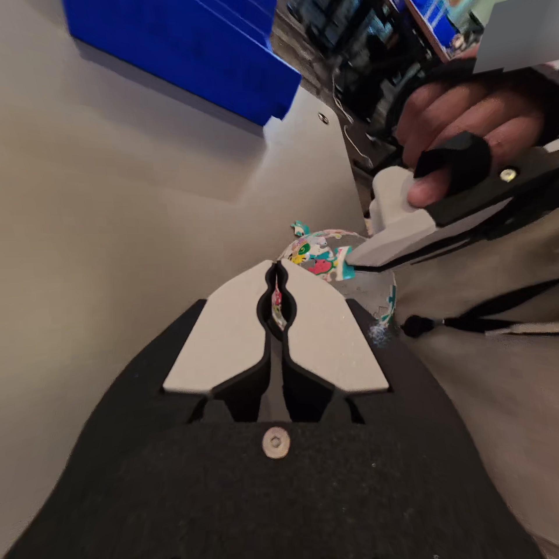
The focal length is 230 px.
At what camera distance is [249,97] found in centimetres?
36.6

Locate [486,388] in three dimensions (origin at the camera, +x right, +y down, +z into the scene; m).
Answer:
(0.229, 0.120, 0.259)

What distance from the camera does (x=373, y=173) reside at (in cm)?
239.0

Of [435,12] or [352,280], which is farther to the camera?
[435,12]

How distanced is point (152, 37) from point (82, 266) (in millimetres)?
295

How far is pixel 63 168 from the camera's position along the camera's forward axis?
0.217m

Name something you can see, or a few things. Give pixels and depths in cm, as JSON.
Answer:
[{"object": "grey table", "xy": [121, 211], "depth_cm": 23.0}, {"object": "blue plastic bin", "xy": [181, 51], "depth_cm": 30.0}]

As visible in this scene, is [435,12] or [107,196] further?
[435,12]

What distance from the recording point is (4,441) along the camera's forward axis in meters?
0.142

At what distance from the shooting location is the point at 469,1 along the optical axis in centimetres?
339.1

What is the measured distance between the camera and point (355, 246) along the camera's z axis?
18.6 centimetres

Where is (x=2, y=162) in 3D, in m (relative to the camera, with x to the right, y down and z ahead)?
(-0.229, -0.097, 0.193)

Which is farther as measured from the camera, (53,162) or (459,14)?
(459,14)

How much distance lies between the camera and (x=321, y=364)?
0.069 meters

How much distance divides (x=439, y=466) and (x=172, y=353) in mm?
71

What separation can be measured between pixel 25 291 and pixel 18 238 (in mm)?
44

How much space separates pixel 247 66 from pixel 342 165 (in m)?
0.286

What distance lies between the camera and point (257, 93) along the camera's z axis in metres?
0.363
